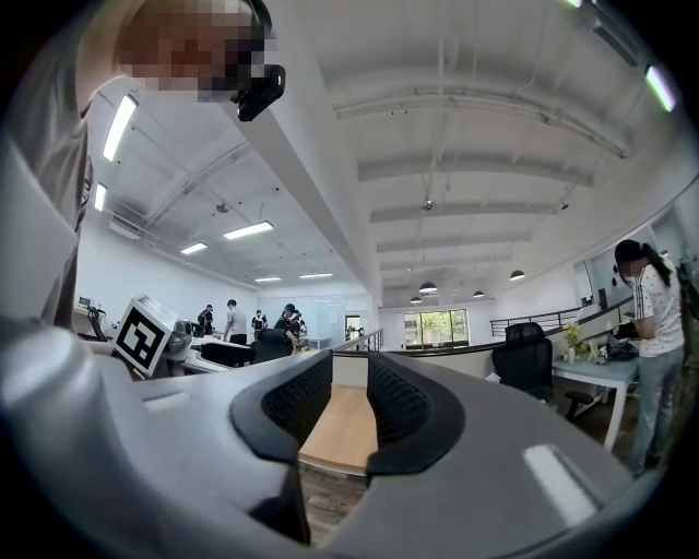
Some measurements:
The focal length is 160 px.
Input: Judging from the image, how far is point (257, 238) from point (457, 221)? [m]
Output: 5.910 m
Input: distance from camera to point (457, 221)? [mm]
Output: 3959 mm
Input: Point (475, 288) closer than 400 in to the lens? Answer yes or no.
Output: Yes
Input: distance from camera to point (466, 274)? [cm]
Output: 617.8 cm
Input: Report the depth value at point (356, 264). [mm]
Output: 2620 mm
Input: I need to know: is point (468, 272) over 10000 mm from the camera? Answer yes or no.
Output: No
